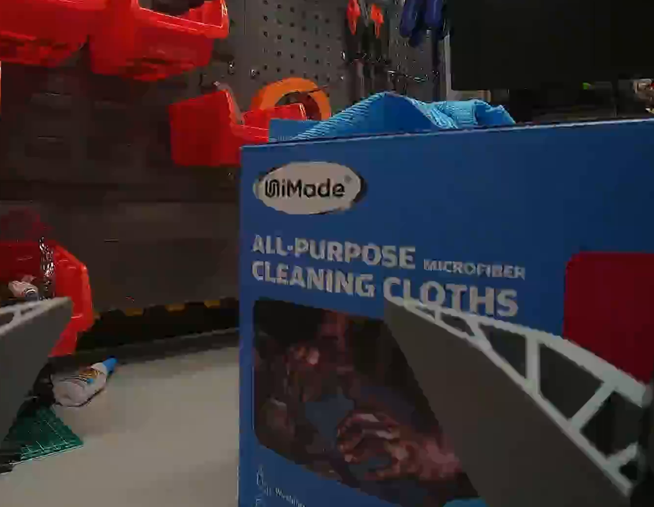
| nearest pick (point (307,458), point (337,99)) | Point (307,458). |
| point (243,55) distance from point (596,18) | 20.0 inches. |
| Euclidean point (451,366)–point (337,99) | 28.5 inches. |
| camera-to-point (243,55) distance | 25.0 inches. |
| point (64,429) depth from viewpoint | 15.4 inches. |
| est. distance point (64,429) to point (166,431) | 3.6 inches. |
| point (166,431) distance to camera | 16.5 inches. |
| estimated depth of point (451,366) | 3.7 inches. |
